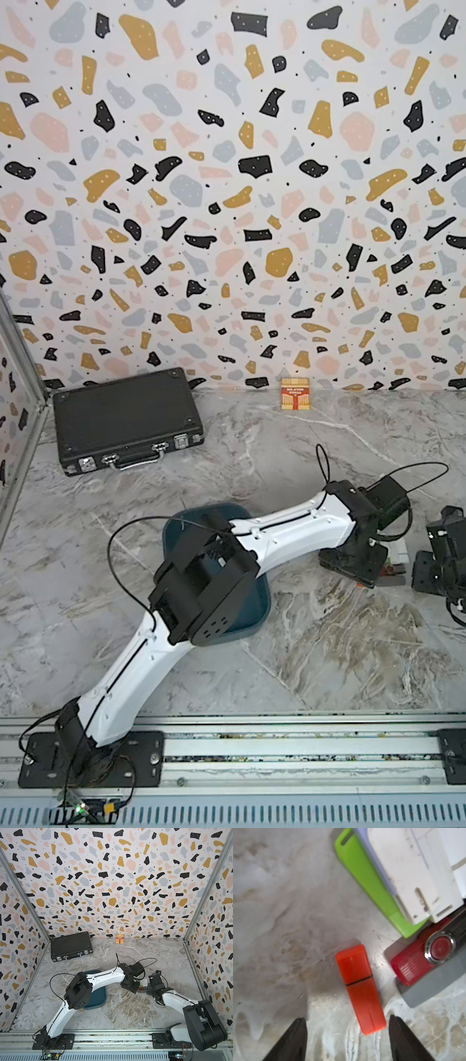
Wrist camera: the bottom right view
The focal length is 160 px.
- Compute the distance along the gripper's forward axis from the finger tips to the green drive near [360, 874]. (Unit: centimeters) Use a full sentence.
- The approach depth from the fingertips to the green drive near [360, 874] is about 1.1 cm.
- Vertical offset of the green drive near [360, 874] w.r.t. gripper axis, gripper frame. (Unit: centimeters) Use a full sentence.
- The vertical component of the green drive near [360, 874]'s offset from the gripper axis, in the wrist image, is 7.8 cm up.
